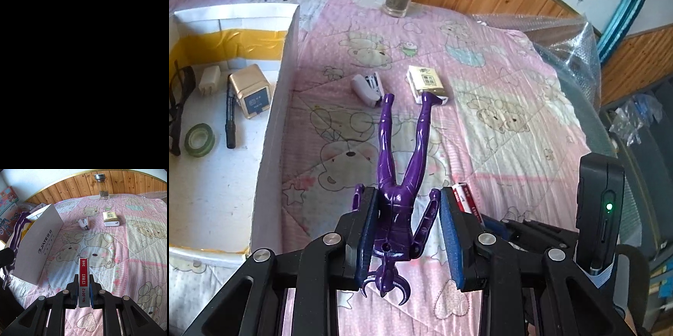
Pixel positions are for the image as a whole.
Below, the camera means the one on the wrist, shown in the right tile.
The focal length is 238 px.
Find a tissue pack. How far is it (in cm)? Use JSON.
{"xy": [428, 83], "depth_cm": 39.1}
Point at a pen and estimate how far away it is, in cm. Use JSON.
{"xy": [231, 118], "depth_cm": 25.2}
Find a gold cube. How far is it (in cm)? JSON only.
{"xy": [250, 97], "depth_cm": 25.3}
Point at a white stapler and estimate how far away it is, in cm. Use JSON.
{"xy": [368, 89], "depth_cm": 34.8}
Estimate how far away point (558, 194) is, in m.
0.38
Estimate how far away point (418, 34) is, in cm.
53.1
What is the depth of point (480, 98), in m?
0.46
